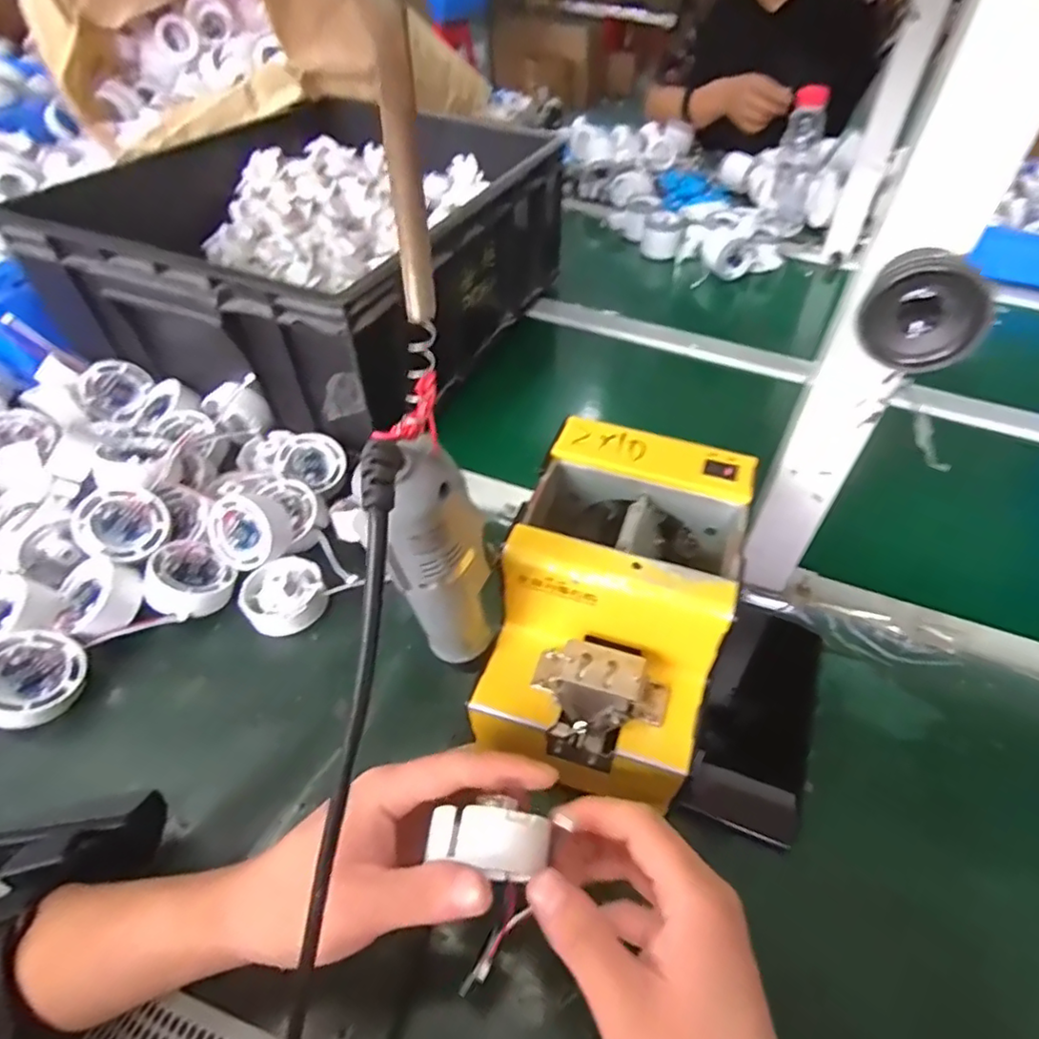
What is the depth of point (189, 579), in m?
0.421
